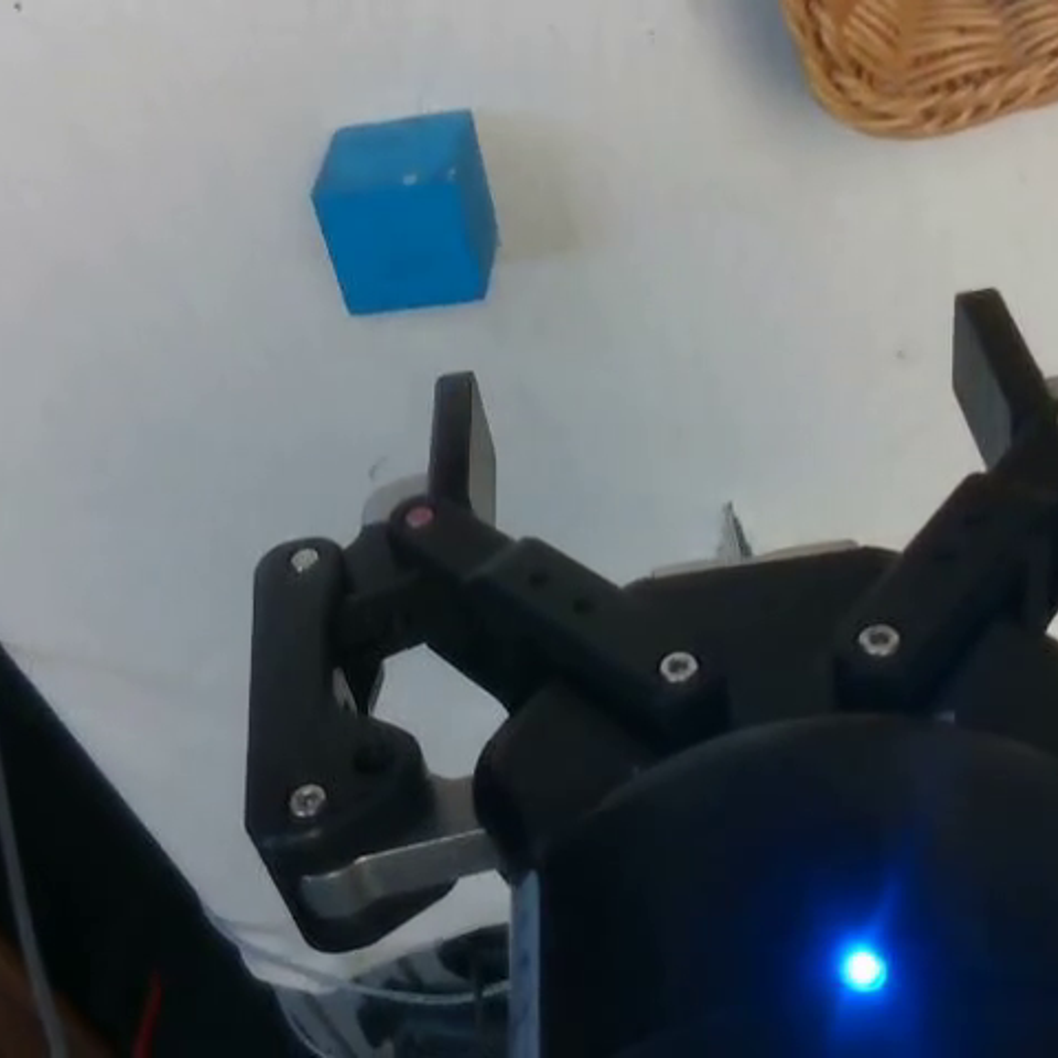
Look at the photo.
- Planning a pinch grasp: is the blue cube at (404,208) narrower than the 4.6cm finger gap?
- Nope
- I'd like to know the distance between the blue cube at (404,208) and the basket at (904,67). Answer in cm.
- Around 16.2cm
